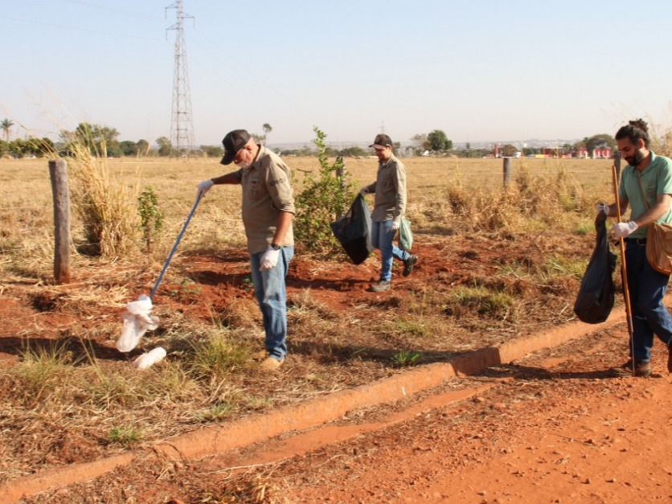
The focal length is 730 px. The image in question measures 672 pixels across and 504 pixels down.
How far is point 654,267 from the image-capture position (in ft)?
16.8

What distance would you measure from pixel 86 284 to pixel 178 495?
4.45 meters

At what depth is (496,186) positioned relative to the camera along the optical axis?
1501cm

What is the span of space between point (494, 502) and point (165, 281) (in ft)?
17.3

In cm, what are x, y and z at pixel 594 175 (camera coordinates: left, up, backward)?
(-1199, 355, -3371)

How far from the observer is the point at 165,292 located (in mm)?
7605

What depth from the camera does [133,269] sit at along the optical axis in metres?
8.42

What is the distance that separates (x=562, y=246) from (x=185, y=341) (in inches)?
256

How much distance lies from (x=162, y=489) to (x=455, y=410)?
6.76 feet

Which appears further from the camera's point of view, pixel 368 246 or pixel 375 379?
pixel 368 246

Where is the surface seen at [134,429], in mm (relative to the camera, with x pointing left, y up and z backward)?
(1199, -1057, -4368)

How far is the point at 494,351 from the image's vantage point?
601 cm

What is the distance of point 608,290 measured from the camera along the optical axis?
557 centimetres

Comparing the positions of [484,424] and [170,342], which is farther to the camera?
[170,342]

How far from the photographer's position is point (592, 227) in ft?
41.6

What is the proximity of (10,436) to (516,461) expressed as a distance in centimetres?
290

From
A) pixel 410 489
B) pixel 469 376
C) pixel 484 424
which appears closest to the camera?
pixel 410 489

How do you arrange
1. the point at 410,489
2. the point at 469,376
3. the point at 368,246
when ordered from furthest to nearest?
the point at 368,246 → the point at 469,376 → the point at 410,489

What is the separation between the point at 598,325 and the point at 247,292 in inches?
141

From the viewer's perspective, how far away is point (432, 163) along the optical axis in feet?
177

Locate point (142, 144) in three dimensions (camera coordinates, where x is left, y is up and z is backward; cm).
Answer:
(285, 159, -1073)

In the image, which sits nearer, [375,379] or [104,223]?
[375,379]

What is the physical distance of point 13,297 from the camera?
7.23 meters
